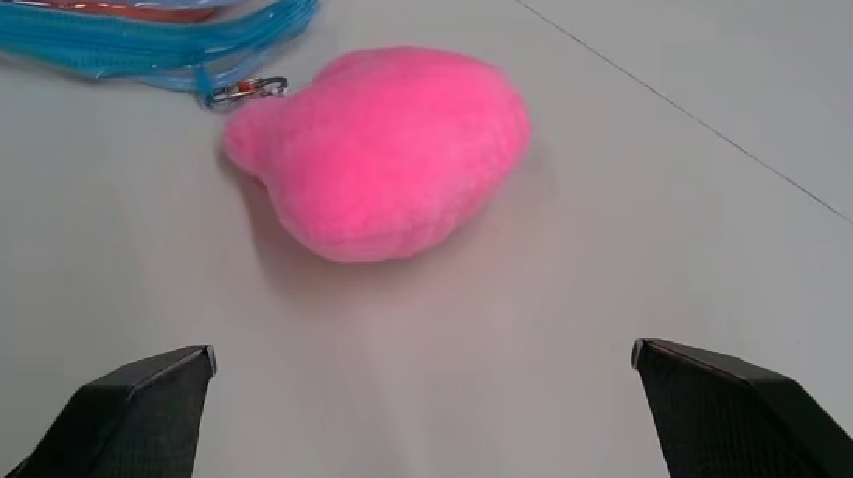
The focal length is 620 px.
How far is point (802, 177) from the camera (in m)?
0.311
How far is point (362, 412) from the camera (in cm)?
19.9
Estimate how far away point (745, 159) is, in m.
0.310
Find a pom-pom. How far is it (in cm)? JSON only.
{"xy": [382, 151], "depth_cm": 18.4}
